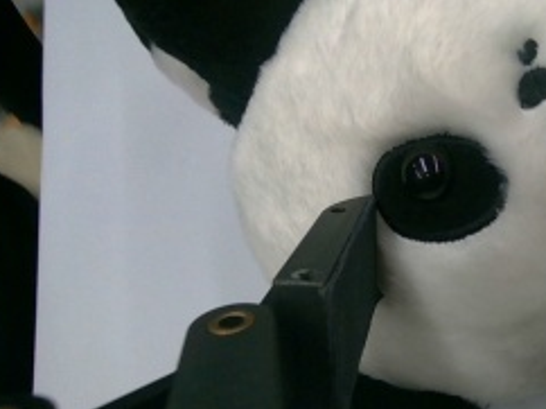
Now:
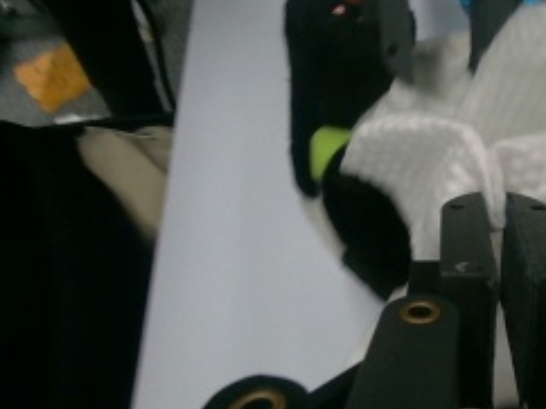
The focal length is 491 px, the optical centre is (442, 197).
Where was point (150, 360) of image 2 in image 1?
[48, 312]
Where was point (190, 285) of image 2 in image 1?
[85, 220]
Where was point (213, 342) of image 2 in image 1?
[120, 272]
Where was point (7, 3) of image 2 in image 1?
out of view
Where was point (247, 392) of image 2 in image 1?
on the gripper
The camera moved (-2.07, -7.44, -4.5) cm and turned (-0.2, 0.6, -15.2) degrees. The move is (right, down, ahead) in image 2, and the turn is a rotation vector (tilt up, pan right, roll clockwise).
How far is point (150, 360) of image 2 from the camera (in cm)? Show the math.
In image 1: (48, 312)
Lens distortion: too large to triangulate
Depth ≈ 22.8 cm
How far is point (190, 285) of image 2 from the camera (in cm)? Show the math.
In image 1: (85, 220)
Lens distortion: small
Corrected for the turn = (85, 220) rotated by (0.2, -0.6, 15.2) degrees = (84, 123)
Parallax in y = 123 - 285 = -162 px
Pixels from centre = 123 - 197 = -74 px
Depth = (focal length · move down - pixels from centre · move ahead) / parallax = (491 · (-7.44) - (-74) · (-4.5)) / (-162) = (-3653.04 - 333) / (-162) = -3986.04 / (-162) = 24.6 cm
